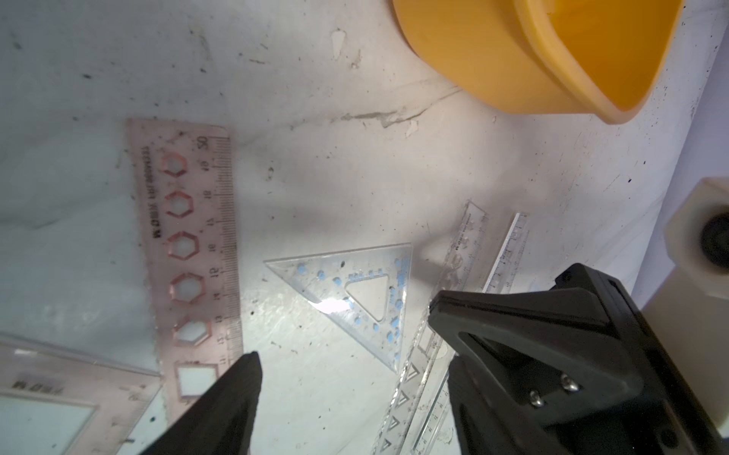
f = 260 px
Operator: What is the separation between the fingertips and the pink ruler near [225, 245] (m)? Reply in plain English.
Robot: Distance from the fingertips to the pink ruler near [225, 245]: 0.070 meters.
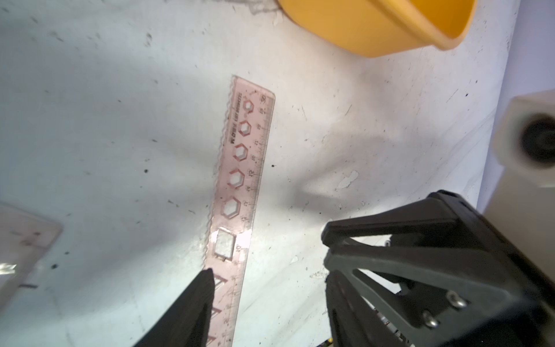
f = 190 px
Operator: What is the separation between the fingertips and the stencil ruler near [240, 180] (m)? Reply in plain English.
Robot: Distance from the fingertips to the stencil ruler near [240, 180]: 0.061 meters.
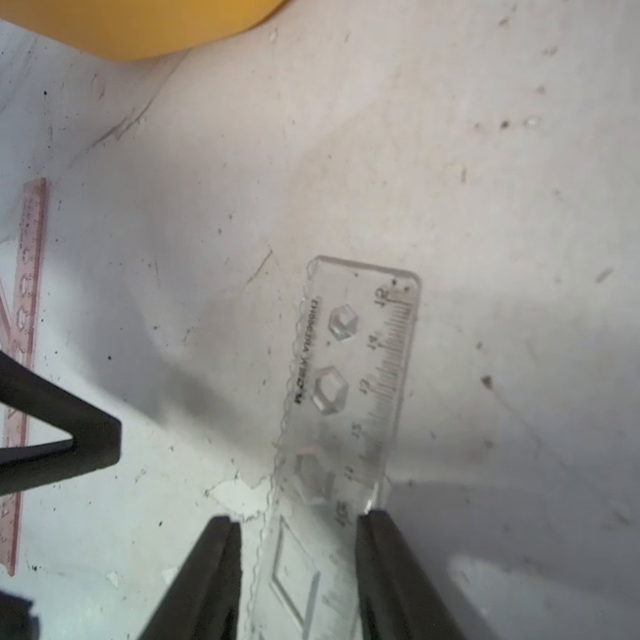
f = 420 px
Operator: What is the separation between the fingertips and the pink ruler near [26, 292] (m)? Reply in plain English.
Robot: Distance from the fingertips to the pink ruler near [26, 292]: 0.230 meters.
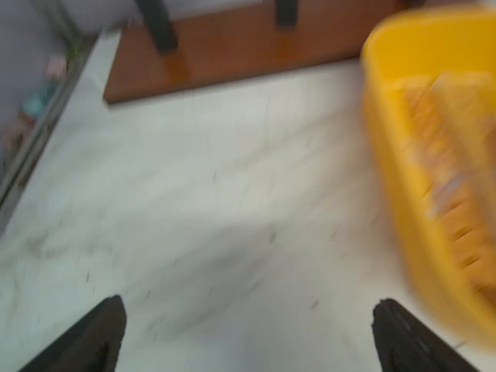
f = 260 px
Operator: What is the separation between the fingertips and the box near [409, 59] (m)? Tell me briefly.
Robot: Distance from the fingertips to the box near [409, 59]: 0.294 meters.
